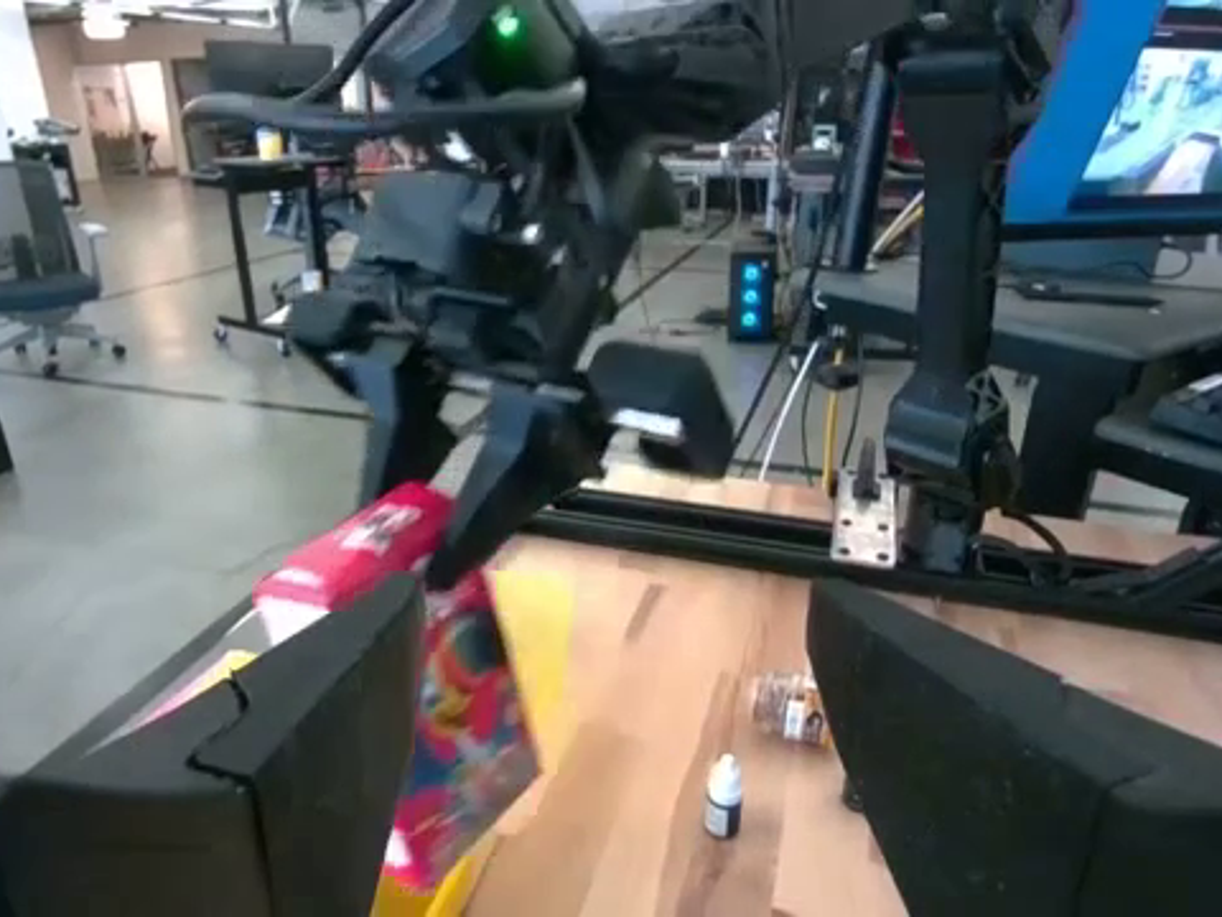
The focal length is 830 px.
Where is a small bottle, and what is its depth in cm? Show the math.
Location: (721, 818)
Endpoints: (723, 757), (723, 836)
Size in the image = 836 - 757 = 79 px
Physical size ≈ 4.2 cm
Distance = focal length * physical size / size in the image = 830 * 4.2 / 79 = 44.1 cm
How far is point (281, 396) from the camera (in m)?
3.640
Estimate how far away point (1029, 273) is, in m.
1.011
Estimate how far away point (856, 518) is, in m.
0.721
